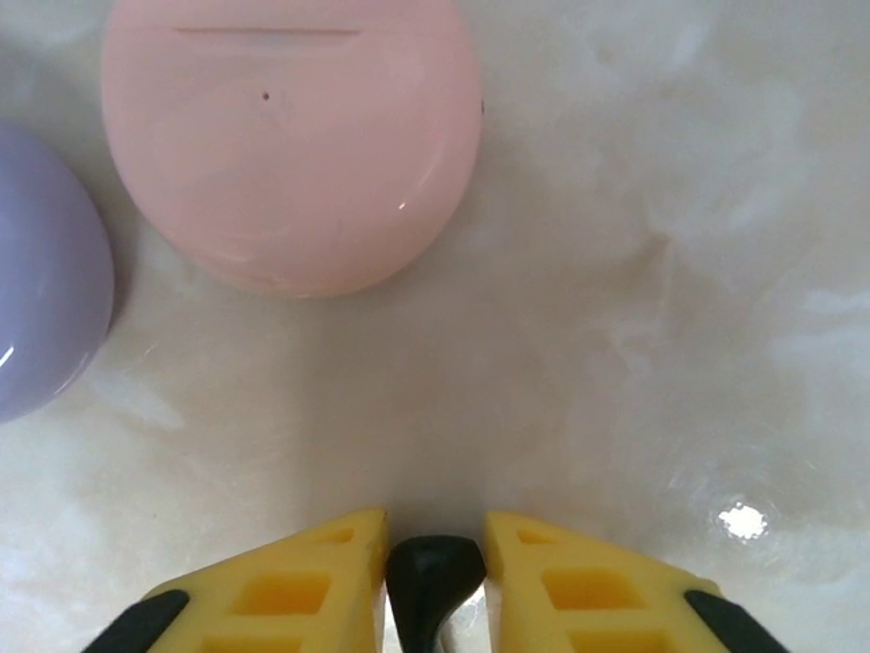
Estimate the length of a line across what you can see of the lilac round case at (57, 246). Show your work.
Physical span ≈ 3.6 cm
Endpoints: (57, 155), (57, 395)
Apparent span = 395 - 155 = 240 px
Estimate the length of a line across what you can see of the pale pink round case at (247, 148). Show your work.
Physical span ≈ 4.7 cm
Endpoints: (112, 148), (477, 148)
Apparent span = 477 - 112 = 365 px
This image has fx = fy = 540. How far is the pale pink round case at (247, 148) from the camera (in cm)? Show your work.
Distance from the camera = focal length * physical span / apparent span = 540 * 4.7 / 365 = 7.0 cm
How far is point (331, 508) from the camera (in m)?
0.094
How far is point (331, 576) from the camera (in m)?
0.069
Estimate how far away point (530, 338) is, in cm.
8.6
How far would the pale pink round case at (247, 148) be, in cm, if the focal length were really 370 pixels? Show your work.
Distance from the camera = focal length * physical span / apparent span = 370 * 4.7 / 365 = 4.8 cm
